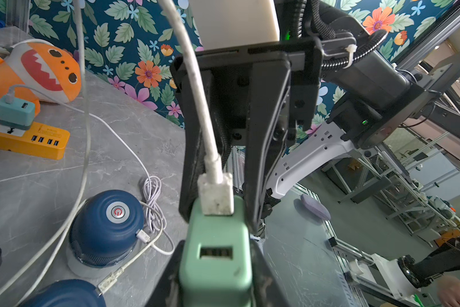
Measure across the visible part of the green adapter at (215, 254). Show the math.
Real size ≈ 2.4 cm
Endpoints: (182, 255), (250, 253)
Size in the image = √((250 − 182)² + (255 − 253)²) = 68 px
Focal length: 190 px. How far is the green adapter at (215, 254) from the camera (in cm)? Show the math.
Depth = focal length × real size ÷ size in the image = 190 × 2.4 ÷ 68 = 6.7 cm
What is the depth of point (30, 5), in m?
0.545
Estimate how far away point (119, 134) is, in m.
0.505
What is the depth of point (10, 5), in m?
0.510
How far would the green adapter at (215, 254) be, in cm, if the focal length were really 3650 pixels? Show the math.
Depth = focal length × real size ÷ size in the image = 3650 × 2.4 ÷ 68 = 128.8 cm
